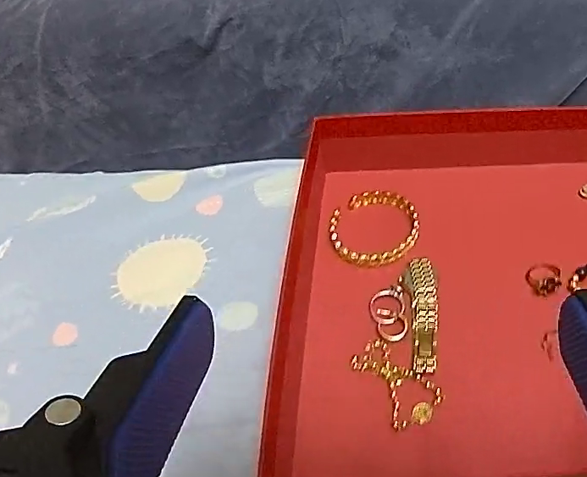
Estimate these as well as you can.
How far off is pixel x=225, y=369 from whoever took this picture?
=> Pixel x=225, y=369 sits 28.5 cm from the camera.
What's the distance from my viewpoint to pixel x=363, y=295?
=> The range from the camera to pixel x=363, y=295 is 30.6 cm.
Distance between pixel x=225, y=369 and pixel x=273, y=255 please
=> Between pixel x=225, y=369 and pixel x=273, y=255, the distance is 8.4 cm.
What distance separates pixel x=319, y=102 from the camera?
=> The estimated depth of pixel x=319, y=102 from the camera is 78.1 cm.
